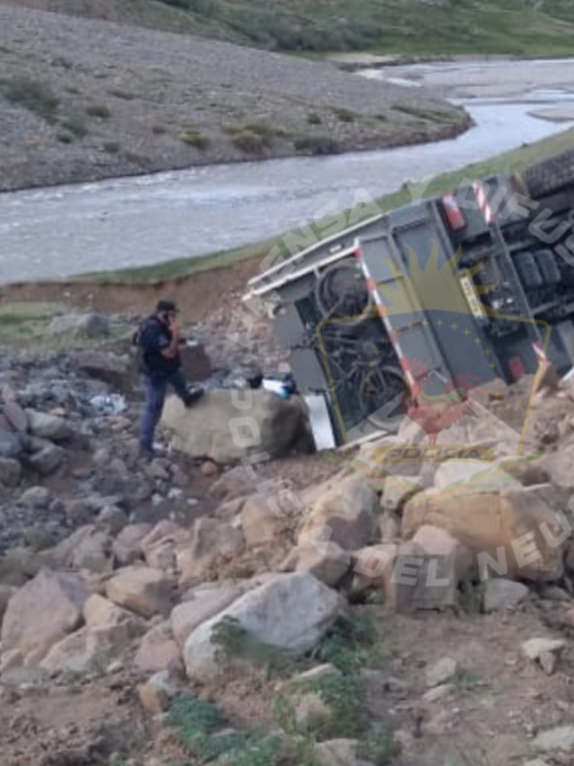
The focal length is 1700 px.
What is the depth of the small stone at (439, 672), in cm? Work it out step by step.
Edges: (424, 679), (457, 663)
Physical size: about 15.3 cm
Apparent size = sqrt((457 - 424)^2 + (679 - 663)^2) = 37 px
Distance from the camera = focal length * physical size / apparent size = 1700 * 15.3 / 37 = 703.0 cm
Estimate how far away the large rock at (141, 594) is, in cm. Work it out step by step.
Edges: (105, 591), (177, 591)
Physical size: about 34.6 cm
Apparent size = 177 - 105 = 72 px
Distance from the camera = focal length * physical size / apparent size = 1700 * 34.6 / 72 = 816.9 cm
